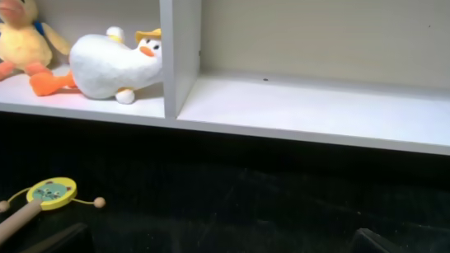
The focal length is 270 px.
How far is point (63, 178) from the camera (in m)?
0.330
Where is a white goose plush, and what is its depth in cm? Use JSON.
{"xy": [114, 70], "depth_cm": 32.1}
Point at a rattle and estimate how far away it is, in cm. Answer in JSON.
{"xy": [52, 194], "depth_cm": 30.5}
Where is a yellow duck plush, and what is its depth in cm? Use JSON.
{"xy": [21, 34], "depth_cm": 37.6}
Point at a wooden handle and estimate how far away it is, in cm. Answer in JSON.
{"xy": [2, 231], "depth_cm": 25.5}
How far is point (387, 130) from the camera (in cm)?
32.1
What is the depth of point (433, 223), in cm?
31.9
